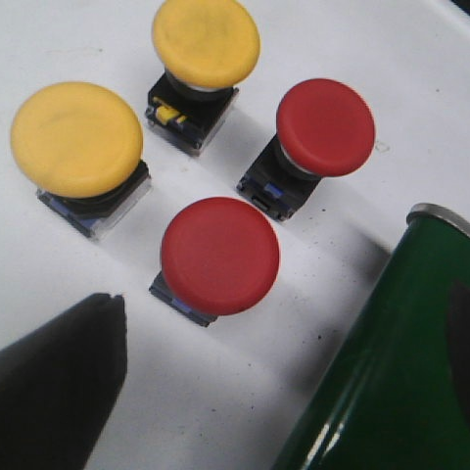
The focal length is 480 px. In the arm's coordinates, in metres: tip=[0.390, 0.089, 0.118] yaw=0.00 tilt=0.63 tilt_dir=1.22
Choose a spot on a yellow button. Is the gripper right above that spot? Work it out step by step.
Yellow button: pixel (76, 137)
Going straight down, the gripper lands at: (220, 338)
Error right in the image ~ -0.059 m
Error up in the image ~ 0.061 m
Image right, in the arm's axes = (cos(yaw), sin(yaw)) = (cos(0.00), sin(0.00)) = (1.000, 0.000)
Image up, in the arm's axes = (-sin(yaw), cos(yaw)) = (0.000, 1.000)
Move = error right * image right + error up * image up = -0.059 * (1.000, 0.000) + 0.061 * (0.000, 1.000) = (-0.059, 0.061) m
Goal = tip + move = (0.390, 0.089) + (-0.059, 0.061) = (0.331, 0.150) m
Distance to move = sqrt((-0.059)**2 + 0.061**2) = 0.085 m
Lined up (within 0.02 m)? 0.085 >= 0.02, so no
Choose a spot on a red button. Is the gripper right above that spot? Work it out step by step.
Red button: pixel (220, 255)
Going straight down, the gripper lands at: (220, 338)
Error right in the image ~ -0.013 m
Error up in the image ~ 0.027 m
Image right, in the arm's axes = (cos(yaw), sin(yaw)) = (cos(0.00), sin(0.00)) = (1.000, 0.000)
Image up, in the arm's axes = (-sin(yaw), cos(yaw)) = (0.000, 1.000)
Move = error right * image right + error up * image up = -0.013 * (1.000, 0.000) + 0.027 * (0.000, 1.000) = (-0.013, 0.027) m
Goal = tip + move = (0.390, 0.089) + (-0.013, 0.027) = (0.377, 0.116) m
Distance to move = sqrt((-0.013)**2 + 0.027**2) = 0.030 m
Lined up (within 0.02 m)? 0.030 >= 0.02, so no
